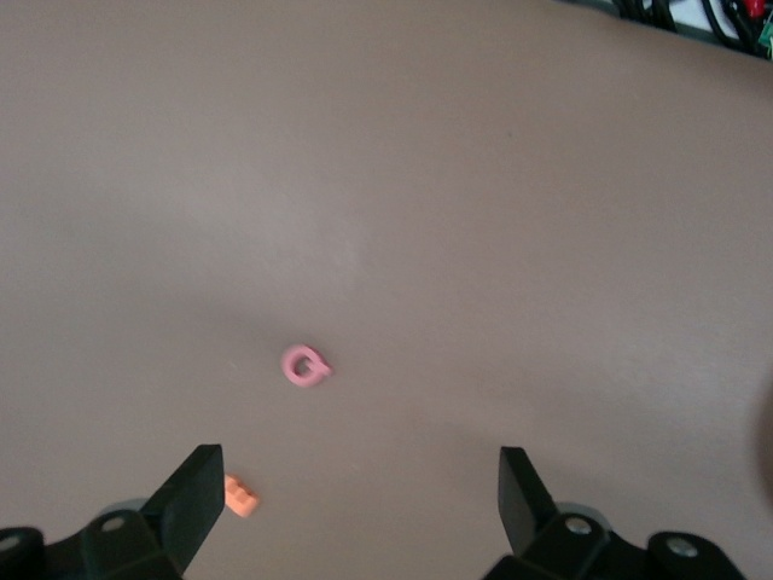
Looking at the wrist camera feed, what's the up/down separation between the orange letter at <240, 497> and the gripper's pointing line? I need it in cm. Roughly 13.0 centimeters down.
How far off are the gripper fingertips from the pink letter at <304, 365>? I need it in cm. It's 24.3 centimeters.
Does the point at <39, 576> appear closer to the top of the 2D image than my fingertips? No.
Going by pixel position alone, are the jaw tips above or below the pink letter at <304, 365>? The jaw tips appear below the pink letter at <304, 365> in the photo.
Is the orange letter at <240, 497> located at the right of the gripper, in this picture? No
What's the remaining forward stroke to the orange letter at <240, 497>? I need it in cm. Looks like 22.1 centimeters.
